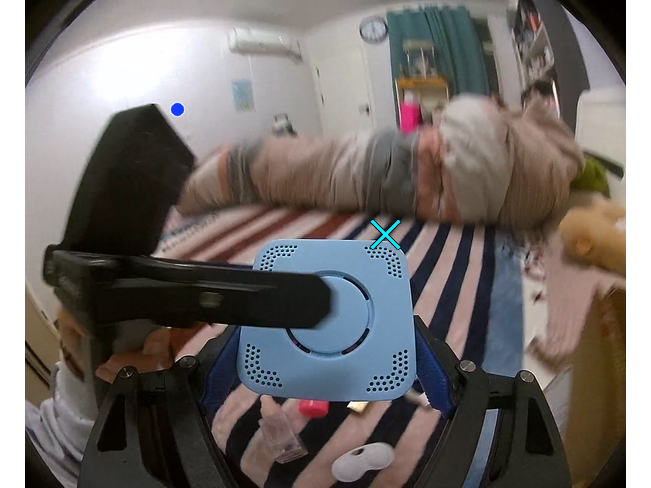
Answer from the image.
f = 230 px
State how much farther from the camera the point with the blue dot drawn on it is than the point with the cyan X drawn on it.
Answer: 105.8 centimeters
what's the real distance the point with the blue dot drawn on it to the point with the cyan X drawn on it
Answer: 242.4 centimeters
